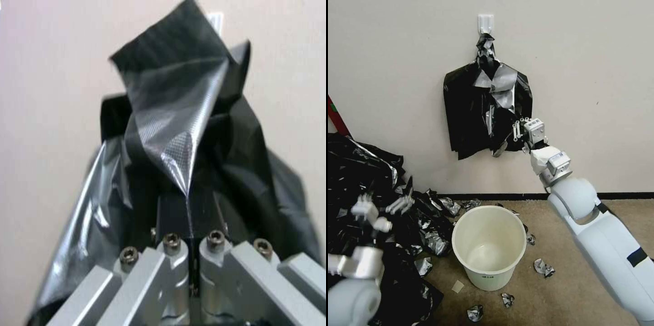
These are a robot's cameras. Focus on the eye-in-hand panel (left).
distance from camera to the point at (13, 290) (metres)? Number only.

0.489

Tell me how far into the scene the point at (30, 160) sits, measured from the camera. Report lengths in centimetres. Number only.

49.3

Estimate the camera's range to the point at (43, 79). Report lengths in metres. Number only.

0.490

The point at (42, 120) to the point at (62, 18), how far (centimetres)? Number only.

16.9

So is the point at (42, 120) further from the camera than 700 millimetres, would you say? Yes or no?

no

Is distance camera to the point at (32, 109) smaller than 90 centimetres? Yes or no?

yes

